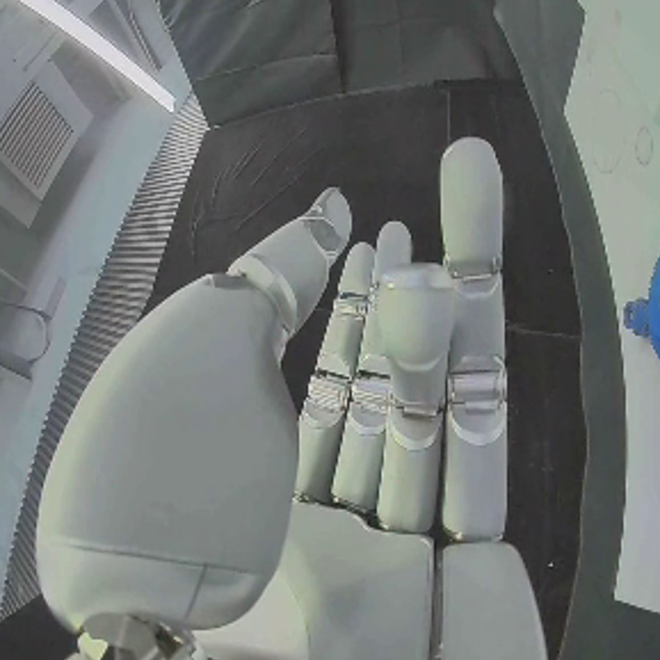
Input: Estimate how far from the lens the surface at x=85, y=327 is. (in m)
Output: 1.006 meters or so.
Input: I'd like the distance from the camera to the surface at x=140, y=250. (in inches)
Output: I'd say 41.6 inches.
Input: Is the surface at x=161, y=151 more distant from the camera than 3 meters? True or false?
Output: False.
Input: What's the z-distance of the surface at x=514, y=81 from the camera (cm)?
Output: The camera is 90.4 centimeters from the surface at x=514, y=81.
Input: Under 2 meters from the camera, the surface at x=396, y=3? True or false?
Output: True.
